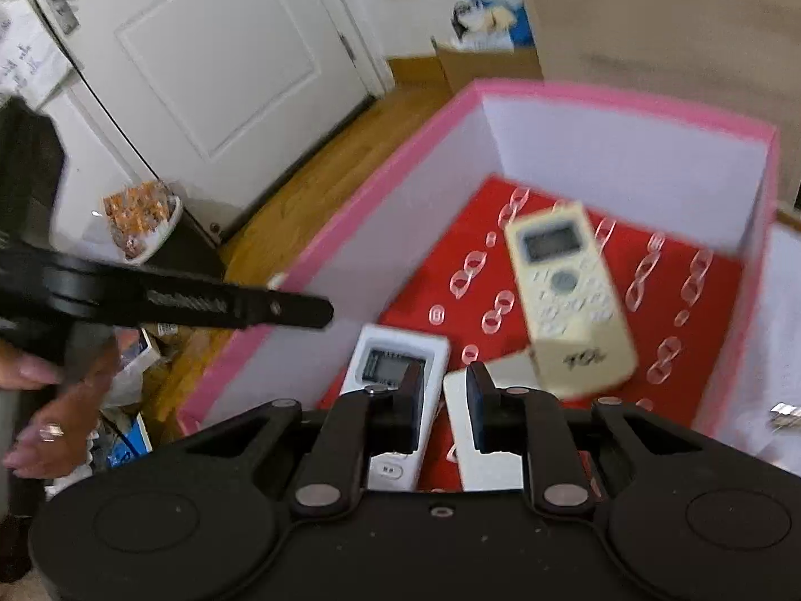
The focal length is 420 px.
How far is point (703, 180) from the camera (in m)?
0.201
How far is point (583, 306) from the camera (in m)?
0.230
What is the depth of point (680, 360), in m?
0.208
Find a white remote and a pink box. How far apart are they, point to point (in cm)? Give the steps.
White remote: pixel (582, 347), depth ≈ 21.9 cm
Pink box: pixel (692, 171), depth ≈ 20.2 cm
Offset in the image plane ≈ 11.8 cm
Depth offset = 21.9 − 20.2 = 1.7 cm
Distance = √(offset in the image plane² + depth offset²) = √(11.8² + 1.7²) = 11.9 cm
